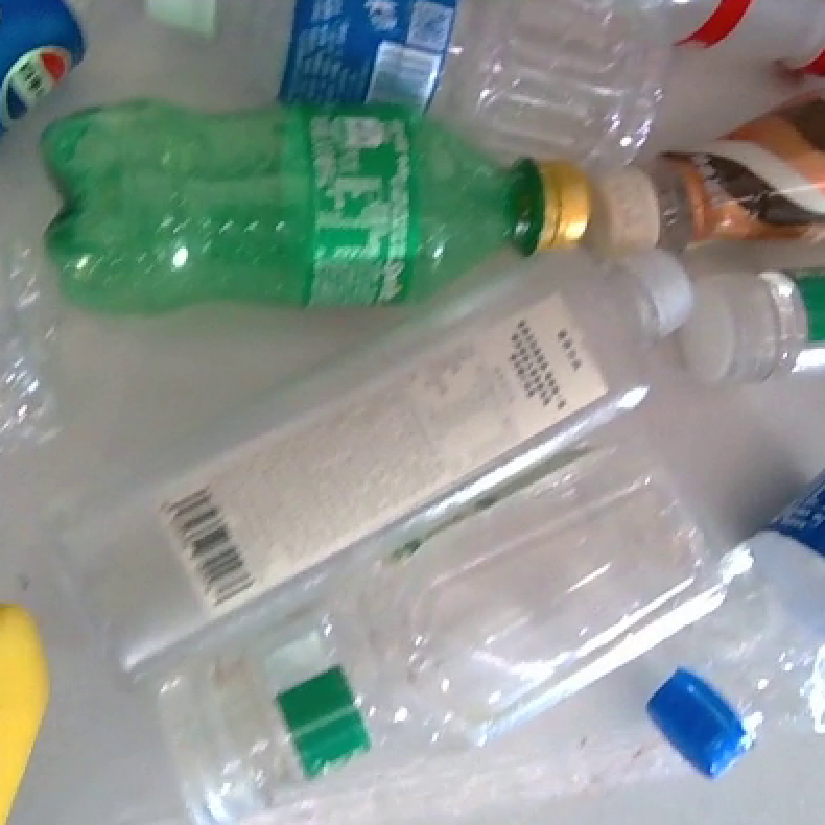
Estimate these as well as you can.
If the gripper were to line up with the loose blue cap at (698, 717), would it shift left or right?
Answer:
Right, that's it.
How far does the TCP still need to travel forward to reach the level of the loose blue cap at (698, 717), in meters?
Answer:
0.113 meters ahead.
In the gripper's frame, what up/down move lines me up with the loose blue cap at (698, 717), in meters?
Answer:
The gripper should go 0.148 meters down.
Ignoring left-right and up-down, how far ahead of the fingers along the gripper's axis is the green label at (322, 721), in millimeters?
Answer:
The green label at (322, 721) is 79 millimeters ahead.
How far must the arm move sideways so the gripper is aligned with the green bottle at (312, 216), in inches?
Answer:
Close to 1.4 inches left.
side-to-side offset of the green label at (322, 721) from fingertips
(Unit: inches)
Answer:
Something like 1.3 inches left.
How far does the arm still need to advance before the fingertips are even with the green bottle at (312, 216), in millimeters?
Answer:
I'd say 143 millimeters.
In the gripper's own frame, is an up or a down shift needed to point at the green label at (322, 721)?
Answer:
Shift down.
